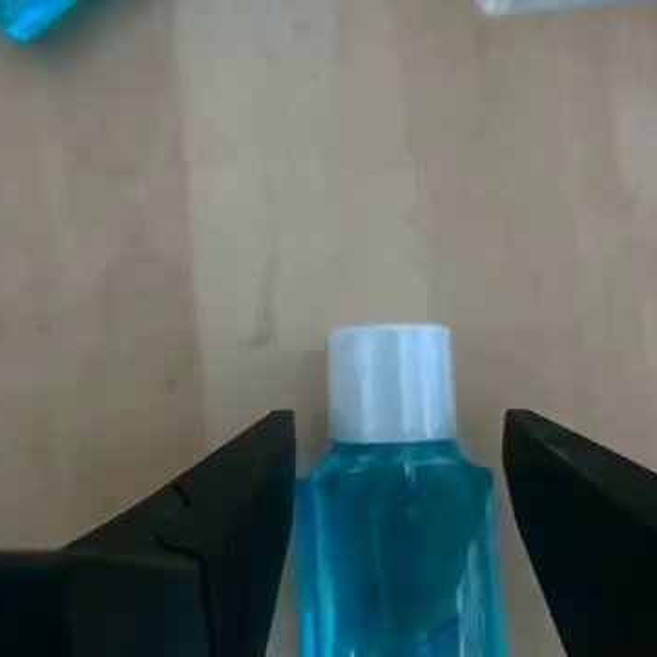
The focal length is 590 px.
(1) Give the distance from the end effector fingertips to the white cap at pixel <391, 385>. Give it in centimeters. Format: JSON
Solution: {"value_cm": 1.7}
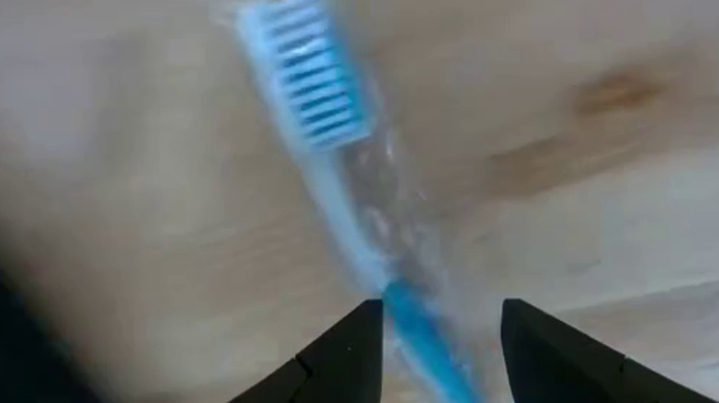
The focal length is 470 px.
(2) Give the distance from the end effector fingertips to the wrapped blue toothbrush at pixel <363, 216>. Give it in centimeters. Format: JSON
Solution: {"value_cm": 3.1}
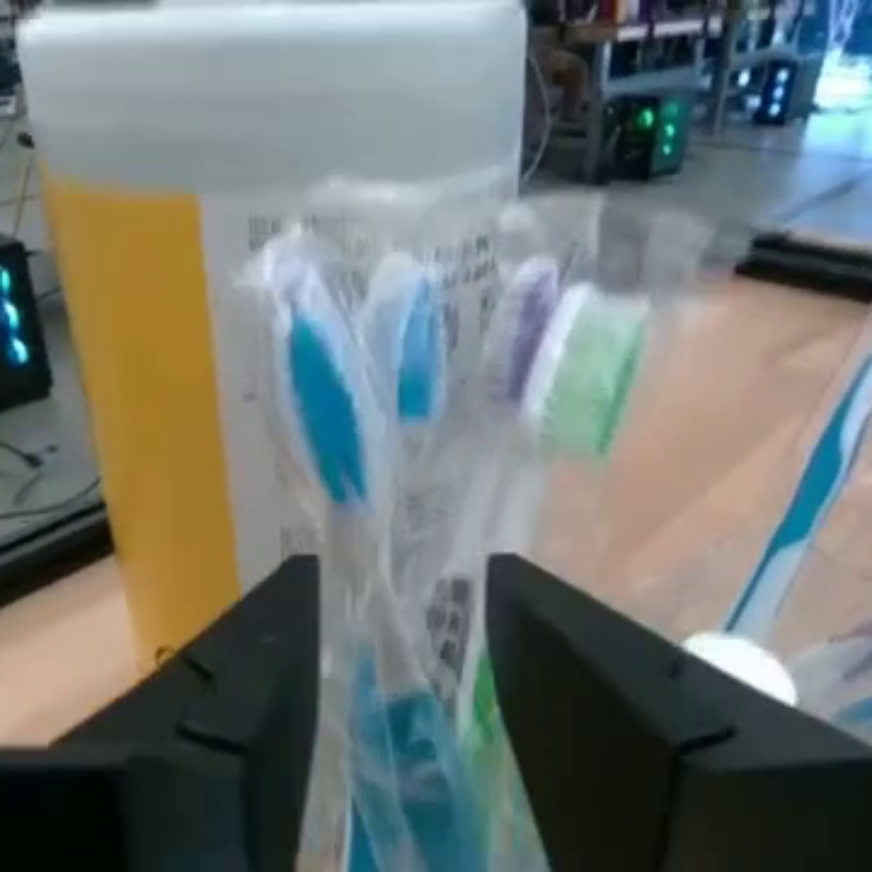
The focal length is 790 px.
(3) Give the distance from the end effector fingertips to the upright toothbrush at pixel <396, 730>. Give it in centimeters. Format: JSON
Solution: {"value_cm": 3.5}
